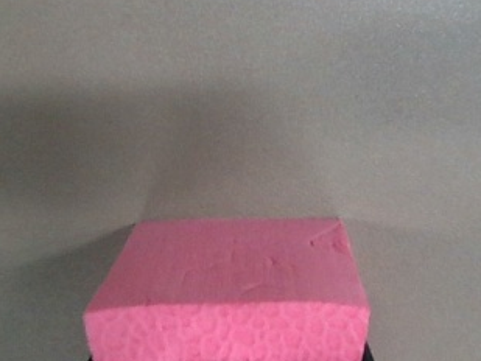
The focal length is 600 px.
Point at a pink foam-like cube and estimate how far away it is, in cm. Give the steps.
Pixel: (229, 325)
Endpoints: (94, 357), (362, 354)
Span in pixels = √((362 − 94)² + (357 − 354)²) = 268 px
Physical span ≈ 5.5 cm
Depth = focal length × physical span ÷ span in pixels = 600 × 5.5 ÷ 268 = 12.3 cm
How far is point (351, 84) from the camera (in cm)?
17.4
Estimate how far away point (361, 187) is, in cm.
18.0
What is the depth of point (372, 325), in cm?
18.7
